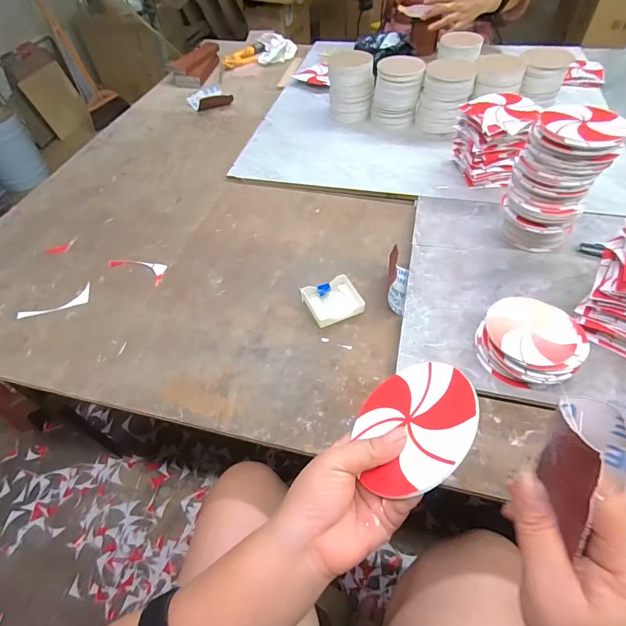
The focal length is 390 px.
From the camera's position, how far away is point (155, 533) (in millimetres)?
1006

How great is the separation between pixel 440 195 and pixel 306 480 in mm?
631

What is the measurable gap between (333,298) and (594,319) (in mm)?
343

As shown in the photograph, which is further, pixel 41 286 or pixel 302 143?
pixel 302 143

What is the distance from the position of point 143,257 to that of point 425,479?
0.60m

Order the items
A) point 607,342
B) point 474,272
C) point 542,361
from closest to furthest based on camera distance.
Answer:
point 542,361 → point 607,342 → point 474,272

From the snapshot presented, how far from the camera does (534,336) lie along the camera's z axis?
45.6 cm

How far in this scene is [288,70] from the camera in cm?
110.5

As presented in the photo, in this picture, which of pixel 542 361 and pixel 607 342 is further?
pixel 607 342

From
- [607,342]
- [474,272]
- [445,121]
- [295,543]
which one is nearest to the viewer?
[295,543]

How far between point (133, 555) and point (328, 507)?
99.4cm

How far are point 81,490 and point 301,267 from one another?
3.127ft

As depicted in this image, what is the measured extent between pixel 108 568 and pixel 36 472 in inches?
15.39

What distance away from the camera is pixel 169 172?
0.84m

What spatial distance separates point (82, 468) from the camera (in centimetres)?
111.0

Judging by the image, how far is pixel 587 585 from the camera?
18.4 centimetres

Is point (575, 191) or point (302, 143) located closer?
point (575, 191)

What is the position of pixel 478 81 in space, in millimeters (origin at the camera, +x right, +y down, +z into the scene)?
(344, -479, 801)

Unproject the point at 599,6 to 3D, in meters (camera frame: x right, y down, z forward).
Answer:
(1.494, -1.599, 2.014)

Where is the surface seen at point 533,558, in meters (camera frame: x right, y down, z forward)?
(0.112, 0.125, 0.197)

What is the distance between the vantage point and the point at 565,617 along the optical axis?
0.598 ft

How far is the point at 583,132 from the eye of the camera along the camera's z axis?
472mm

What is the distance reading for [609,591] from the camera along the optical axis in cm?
17.7
